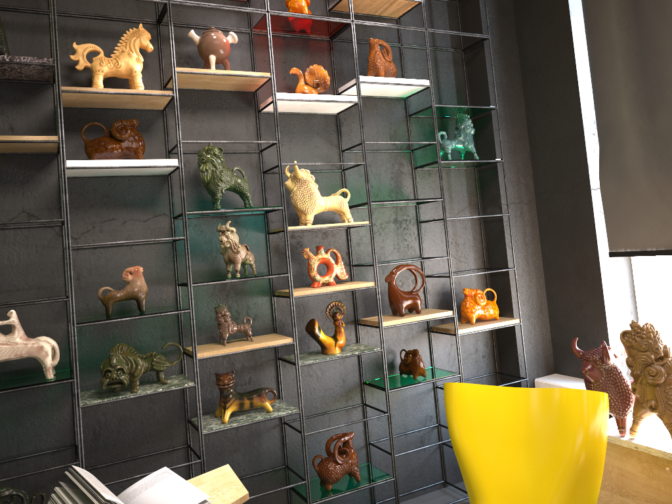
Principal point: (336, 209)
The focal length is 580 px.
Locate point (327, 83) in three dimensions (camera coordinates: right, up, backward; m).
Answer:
(-0.05, 0.71, -3.25)

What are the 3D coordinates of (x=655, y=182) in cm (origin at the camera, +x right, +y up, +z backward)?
(170, 14, -308)

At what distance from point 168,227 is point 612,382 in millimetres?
2233

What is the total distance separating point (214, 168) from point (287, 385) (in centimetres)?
123

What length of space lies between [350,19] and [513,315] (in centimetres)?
206

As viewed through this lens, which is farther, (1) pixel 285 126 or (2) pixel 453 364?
(2) pixel 453 364

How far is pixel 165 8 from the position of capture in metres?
2.82

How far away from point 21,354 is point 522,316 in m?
2.79

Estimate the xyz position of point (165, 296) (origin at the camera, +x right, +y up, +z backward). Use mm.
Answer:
(-845, -432, -2881)

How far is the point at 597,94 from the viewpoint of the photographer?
3.38 metres

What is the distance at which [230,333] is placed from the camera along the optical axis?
285cm

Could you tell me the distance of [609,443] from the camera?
2.70 meters

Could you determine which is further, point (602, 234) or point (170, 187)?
point (602, 234)

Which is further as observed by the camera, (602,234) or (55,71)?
(602,234)

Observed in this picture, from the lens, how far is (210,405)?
115 inches

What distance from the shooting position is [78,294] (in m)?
2.70

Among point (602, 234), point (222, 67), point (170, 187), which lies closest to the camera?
point (170, 187)

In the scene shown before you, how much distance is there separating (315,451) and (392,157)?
1751 mm

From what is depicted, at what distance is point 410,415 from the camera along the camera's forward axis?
3448mm

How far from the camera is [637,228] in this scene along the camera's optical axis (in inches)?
125

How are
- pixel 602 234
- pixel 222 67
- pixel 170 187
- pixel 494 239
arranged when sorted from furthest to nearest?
pixel 494 239 → pixel 602 234 → pixel 222 67 → pixel 170 187

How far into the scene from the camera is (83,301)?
107 inches

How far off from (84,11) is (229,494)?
7.57 feet
